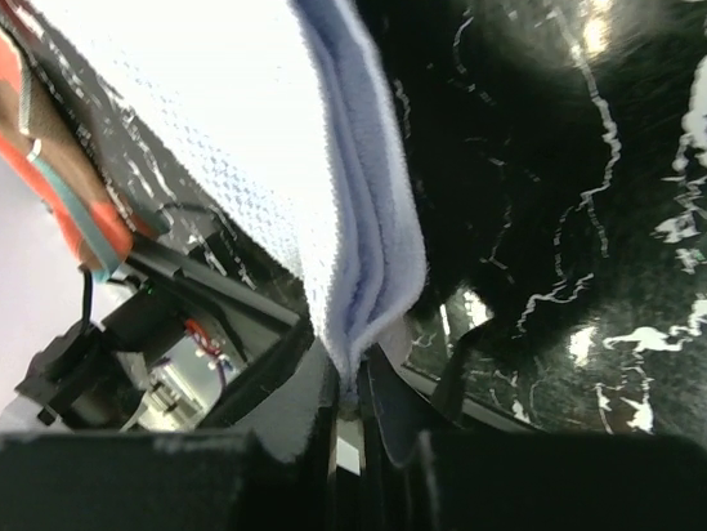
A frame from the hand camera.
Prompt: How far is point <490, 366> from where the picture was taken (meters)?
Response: Close to 0.210m.

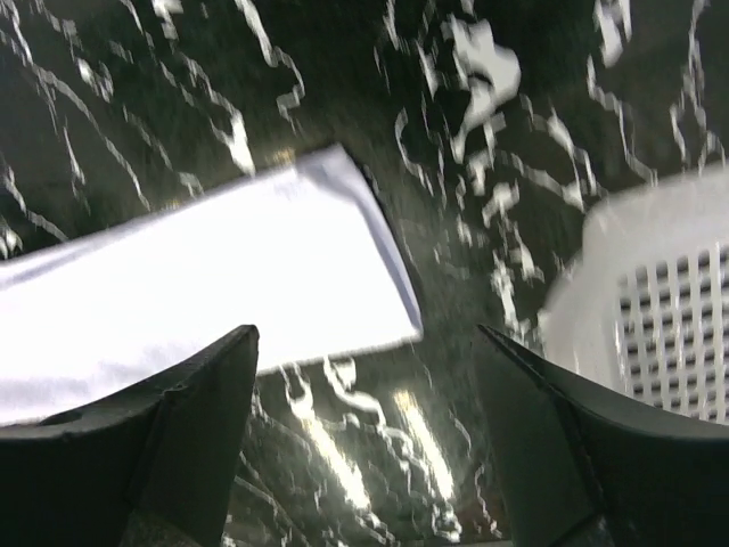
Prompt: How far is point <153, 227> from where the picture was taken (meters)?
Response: Close to 0.260m.

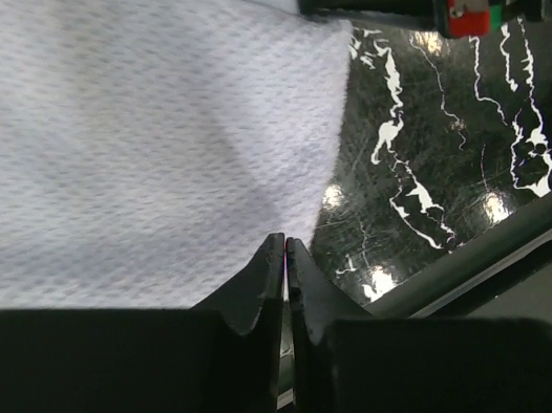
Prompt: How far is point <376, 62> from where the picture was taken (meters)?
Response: Close to 0.170m.

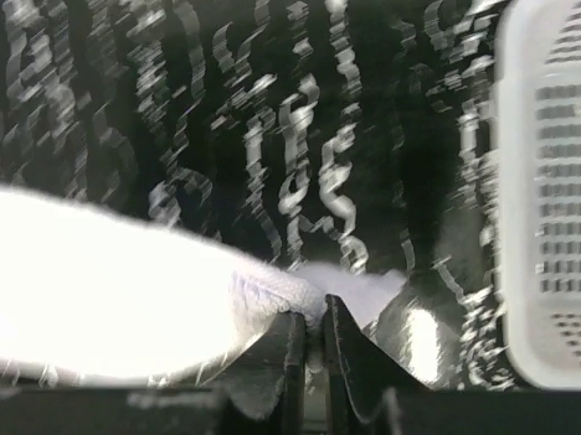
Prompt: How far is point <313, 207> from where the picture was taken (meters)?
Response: Close to 0.441m.

